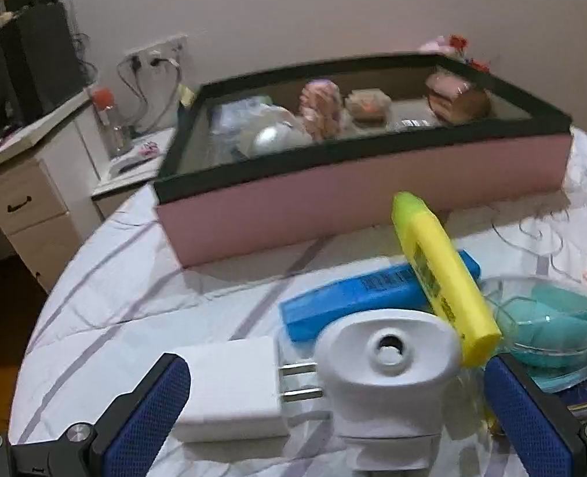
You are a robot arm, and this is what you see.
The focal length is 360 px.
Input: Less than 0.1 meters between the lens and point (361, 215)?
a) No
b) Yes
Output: a
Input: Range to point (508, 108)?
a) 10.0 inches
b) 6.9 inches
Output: a
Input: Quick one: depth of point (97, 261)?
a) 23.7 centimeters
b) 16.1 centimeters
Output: a
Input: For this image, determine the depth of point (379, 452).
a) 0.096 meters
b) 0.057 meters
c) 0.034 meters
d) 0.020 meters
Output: a
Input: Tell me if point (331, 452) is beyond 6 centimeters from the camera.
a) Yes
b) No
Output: a
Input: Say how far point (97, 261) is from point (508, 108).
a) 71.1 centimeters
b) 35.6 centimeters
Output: b
